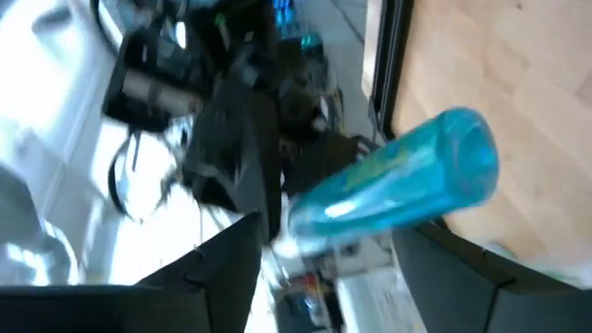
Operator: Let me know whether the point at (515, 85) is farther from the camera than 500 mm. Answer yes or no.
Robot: No.
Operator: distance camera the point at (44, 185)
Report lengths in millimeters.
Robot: 2766 mm.
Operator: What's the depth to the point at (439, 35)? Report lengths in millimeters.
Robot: 412 mm.
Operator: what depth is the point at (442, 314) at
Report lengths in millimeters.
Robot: 76 mm.
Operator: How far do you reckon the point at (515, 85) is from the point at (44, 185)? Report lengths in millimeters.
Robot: 3581 mm.
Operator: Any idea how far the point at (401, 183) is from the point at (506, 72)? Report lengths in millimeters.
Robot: 326 mm.
